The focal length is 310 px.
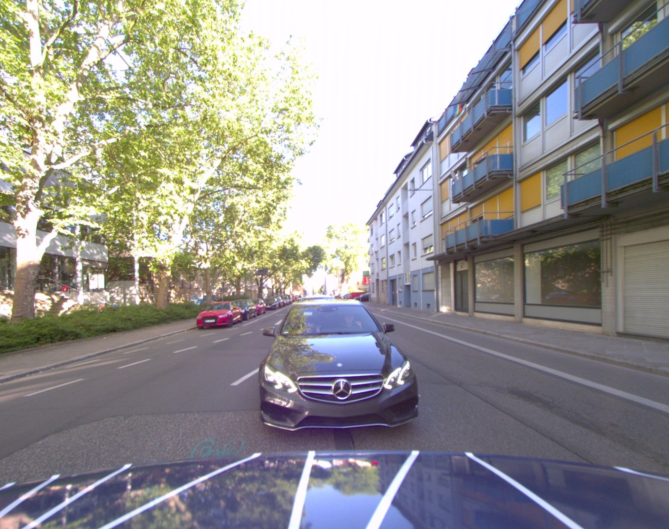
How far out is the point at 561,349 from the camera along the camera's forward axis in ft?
28.4

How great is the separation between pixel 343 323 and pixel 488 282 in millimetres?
14995

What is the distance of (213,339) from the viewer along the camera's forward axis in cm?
1194

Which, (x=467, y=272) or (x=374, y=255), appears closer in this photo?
(x=467, y=272)

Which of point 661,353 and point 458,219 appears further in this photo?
point 458,219

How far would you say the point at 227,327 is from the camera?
51.2 feet

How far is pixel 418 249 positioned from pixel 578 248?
15.3 meters

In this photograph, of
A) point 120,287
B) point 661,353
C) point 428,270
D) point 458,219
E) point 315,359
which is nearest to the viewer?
point 315,359

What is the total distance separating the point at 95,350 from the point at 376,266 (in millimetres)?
38046

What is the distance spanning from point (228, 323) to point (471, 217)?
568 inches

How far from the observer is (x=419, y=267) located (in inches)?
1027

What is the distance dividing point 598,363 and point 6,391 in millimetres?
12701

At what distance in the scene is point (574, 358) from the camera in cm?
776

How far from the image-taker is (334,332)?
6277mm

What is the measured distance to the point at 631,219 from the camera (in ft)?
30.1

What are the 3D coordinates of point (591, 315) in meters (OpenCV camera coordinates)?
(8.10, 1.67, 10.26)

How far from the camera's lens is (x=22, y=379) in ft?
20.4

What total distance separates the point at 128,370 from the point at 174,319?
1190cm

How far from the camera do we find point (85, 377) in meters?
6.44

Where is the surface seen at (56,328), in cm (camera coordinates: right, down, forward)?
(-952, 218, 960)

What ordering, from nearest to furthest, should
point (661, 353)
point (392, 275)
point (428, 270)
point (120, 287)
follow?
point (661, 353) < point (428, 270) < point (392, 275) < point (120, 287)

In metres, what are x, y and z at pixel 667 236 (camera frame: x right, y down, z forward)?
(8.19, -0.64, 8.37)

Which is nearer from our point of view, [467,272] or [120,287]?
[467,272]
